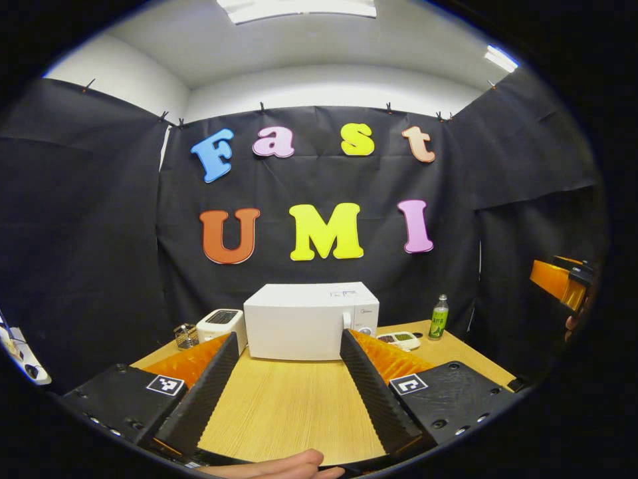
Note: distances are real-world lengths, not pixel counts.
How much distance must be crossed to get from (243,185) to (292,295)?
0.66 metres

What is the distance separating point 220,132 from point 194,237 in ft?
2.26

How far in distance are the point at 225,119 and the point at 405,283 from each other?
1.42 m

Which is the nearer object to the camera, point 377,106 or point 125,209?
point 125,209

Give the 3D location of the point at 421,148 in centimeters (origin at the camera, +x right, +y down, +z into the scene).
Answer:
(59.2, -57.3, 99.3)

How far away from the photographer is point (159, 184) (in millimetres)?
878

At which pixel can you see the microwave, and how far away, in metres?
(308, 320), 0.557 metres

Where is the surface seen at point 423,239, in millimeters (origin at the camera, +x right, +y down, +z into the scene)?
(508, -3, 949)

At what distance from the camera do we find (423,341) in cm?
65.3

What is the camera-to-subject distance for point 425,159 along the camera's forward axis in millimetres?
986

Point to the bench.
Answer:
(282,406)

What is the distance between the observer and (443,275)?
0.94 metres

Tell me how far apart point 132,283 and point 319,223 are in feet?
3.16

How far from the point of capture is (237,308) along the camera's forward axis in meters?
0.93

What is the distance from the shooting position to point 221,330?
1.695 feet

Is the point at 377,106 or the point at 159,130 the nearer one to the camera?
the point at 159,130

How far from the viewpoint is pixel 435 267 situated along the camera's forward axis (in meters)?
0.95

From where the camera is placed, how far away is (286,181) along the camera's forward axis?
1.00m

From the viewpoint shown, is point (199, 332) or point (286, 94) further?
point (286, 94)
